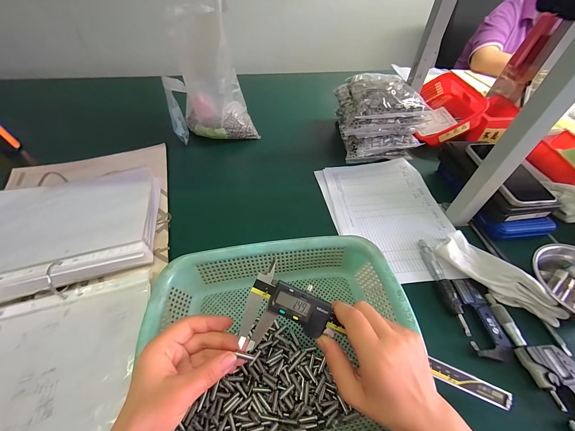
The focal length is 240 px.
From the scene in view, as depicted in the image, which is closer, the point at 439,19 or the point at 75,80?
the point at 439,19

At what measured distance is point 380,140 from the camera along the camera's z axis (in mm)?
553

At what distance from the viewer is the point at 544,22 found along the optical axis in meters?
0.51

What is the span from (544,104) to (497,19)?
3.154 ft

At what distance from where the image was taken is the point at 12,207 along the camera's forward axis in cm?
44.1

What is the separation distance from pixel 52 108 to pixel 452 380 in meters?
1.58

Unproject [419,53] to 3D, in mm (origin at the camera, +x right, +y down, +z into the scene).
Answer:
(284, -348, 520)

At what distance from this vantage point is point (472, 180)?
40.0 centimetres

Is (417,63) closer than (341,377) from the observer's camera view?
No

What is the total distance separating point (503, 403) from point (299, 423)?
207 millimetres

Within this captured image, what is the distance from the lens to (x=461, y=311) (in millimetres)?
344

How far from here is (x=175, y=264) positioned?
31.7 centimetres

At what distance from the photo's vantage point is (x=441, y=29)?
48.0 centimetres

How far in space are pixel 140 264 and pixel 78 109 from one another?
1.20 meters

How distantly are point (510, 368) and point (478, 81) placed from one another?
3.275ft

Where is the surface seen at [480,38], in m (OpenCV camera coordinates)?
(0.742, -0.681, 0.932)

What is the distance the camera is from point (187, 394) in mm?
197

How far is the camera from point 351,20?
1196 mm

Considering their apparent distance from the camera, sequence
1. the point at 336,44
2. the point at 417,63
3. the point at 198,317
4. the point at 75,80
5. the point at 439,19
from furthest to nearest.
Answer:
the point at 336,44 → the point at 75,80 → the point at 417,63 → the point at 439,19 → the point at 198,317

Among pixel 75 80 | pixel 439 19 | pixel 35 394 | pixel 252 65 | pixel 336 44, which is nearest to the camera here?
pixel 35 394

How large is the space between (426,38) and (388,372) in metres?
0.61

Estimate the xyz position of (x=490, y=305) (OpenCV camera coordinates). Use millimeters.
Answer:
(296, 132, 353)

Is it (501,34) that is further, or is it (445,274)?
(501,34)
